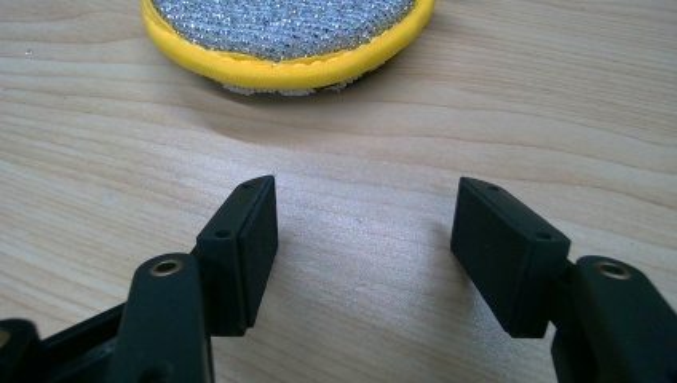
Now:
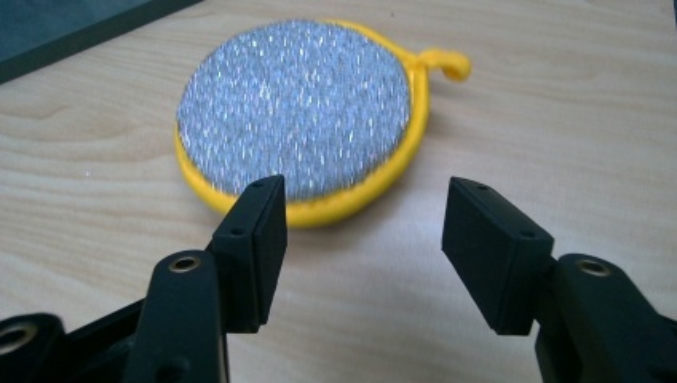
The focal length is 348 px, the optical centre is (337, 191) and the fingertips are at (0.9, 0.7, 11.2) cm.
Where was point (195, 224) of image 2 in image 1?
[162, 105]
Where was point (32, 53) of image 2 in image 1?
out of view
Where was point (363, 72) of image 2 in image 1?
out of view
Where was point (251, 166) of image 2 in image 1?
[236, 13]
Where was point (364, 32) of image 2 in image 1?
out of view
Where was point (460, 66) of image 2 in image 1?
out of view
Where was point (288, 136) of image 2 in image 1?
out of view
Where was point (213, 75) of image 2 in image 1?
out of view
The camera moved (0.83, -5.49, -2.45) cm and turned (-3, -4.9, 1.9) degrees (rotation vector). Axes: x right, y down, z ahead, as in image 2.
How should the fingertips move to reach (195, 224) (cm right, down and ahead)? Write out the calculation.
Same point in image 1: (162, 105)
Lens distortion: small
Without the rotation = (162, 105) rotated by (3, 4.9, -1.9) degrees = (193, 94)
Disparity in y = 94 − 224 = -130 px
Pixels from centre = 94 − 191 = -97 px
Depth = (focal length × move down − pixels from centre × move ahead) / disparity = (348 × (-5.49) − (-97) × (-2.45)) / (-130) = (-1910.52 − 237.65) / (-130) = -2148.17 / (-130) = 16.5 cm
Right of the camera = (x − centre x) × depth / focal length = (195 − 337) × 16.5 / 348 = -6.7 cm
Down from the camera = (y − centre y) × depth / focal length = (224 − 191) × 16.5 / 348 = 1.6 cm
Offset = (right, down, depth) − fingertips = (-6.7, 1.6, 16.5) − (0.9, 0.7, 11.2) = (-7.6, 0.9, 5.3) cm
Between the fingers? no
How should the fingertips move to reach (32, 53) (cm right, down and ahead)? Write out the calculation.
Same point in image 1: out of view, so can't triangulate
Estimated depth ≈ 21.6 cm
Right of the camera ≈ -19.1 cm
Down from the camera ≈ -8.6 cm
Offset = (right, down, depth) − fingertips = (-19.1, -8.6, 21.6) − (0.9, 0.7, 11.2) = (-20.0, -9.3, 10.4) cm
Between the fingers? no
